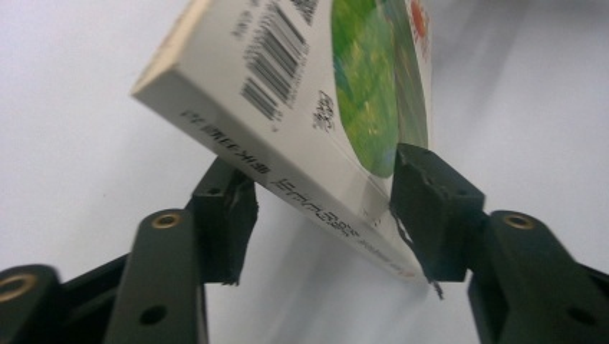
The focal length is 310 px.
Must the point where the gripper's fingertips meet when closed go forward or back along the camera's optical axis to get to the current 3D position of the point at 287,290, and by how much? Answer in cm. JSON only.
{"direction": "forward", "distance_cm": 2.5}

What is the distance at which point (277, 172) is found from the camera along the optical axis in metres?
0.072

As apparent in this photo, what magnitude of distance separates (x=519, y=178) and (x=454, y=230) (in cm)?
12.2

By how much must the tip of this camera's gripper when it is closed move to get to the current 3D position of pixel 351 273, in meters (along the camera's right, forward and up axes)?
(0.011, 0.028, -0.039)

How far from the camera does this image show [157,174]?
0.164 meters

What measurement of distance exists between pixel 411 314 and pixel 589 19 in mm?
259

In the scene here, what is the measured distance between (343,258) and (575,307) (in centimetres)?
10.0

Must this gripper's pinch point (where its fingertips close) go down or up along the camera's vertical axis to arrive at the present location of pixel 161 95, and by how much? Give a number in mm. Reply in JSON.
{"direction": "up", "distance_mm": 21}

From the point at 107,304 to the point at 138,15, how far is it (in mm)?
235

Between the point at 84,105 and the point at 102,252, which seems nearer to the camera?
the point at 102,252

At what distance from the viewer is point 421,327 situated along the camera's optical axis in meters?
0.130

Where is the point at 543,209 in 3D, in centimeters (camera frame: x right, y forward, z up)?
(12.2, 15.6, -2.0)

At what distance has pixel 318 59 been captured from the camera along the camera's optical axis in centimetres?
8.3

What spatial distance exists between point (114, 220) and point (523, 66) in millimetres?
263

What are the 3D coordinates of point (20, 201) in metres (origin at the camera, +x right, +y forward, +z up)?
(-0.143, 0.156, -0.015)

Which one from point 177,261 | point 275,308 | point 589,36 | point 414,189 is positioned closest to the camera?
point 177,261

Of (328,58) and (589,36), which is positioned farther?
(589,36)

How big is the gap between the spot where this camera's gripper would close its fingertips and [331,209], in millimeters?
31

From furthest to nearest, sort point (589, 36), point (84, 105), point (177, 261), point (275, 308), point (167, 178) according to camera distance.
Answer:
1. point (589, 36)
2. point (84, 105)
3. point (167, 178)
4. point (275, 308)
5. point (177, 261)

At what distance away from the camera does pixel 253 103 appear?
0.209ft

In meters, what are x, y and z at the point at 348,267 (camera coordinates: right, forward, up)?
(0.021, 0.142, -0.044)

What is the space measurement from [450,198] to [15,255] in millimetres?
185

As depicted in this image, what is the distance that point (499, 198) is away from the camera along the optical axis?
159 mm

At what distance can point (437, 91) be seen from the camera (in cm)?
19.4

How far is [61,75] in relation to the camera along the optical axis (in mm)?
198

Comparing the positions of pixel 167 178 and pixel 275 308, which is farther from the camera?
pixel 167 178

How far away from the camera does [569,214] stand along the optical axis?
0.509 ft
